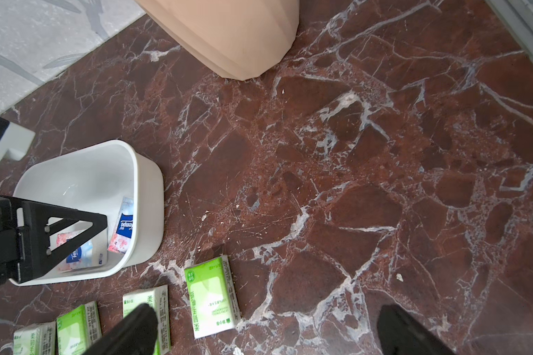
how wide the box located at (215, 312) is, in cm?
roughly 5.3 centimetres
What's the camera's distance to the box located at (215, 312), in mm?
About 265 millimetres from the camera.
